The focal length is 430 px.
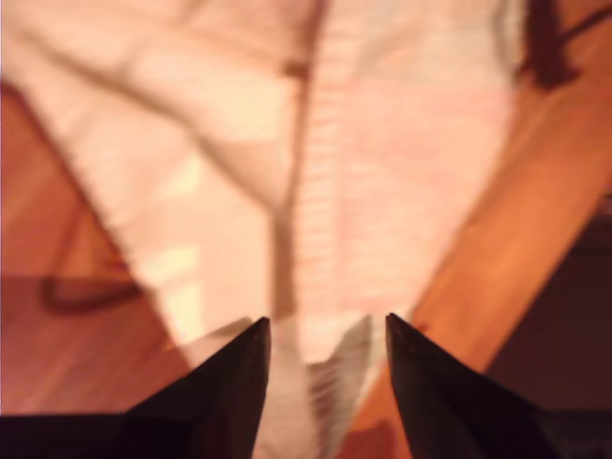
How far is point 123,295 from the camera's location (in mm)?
143

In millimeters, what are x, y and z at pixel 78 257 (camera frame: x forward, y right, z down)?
(138, -76, 6)

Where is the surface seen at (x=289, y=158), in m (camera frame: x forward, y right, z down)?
(0.153, -0.010, -0.028)

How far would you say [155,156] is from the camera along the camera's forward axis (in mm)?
141

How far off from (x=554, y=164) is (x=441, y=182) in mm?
52

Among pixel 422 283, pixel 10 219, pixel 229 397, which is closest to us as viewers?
pixel 229 397

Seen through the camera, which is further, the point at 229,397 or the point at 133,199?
the point at 133,199

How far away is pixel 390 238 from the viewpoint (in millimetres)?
165

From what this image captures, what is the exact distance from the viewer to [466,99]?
16.8 cm

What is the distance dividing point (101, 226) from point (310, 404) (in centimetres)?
9.7

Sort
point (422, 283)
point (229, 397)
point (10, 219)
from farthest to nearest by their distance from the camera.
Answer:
point (422, 283) → point (10, 219) → point (229, 397)

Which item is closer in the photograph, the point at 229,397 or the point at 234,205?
the point at 229,397

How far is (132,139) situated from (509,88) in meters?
0.142

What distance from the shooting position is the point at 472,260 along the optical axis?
17.5 centimetres

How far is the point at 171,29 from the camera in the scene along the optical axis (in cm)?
14.0

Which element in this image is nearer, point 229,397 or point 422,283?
point 229,397

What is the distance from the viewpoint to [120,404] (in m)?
0.145

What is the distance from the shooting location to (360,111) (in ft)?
0.518

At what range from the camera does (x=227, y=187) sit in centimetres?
14.8

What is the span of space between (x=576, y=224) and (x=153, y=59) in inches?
6.98

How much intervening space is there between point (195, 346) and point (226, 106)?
0.083m

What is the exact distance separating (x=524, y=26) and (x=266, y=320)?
0.151 meters

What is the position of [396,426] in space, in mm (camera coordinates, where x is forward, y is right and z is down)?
(173, 32, 75)
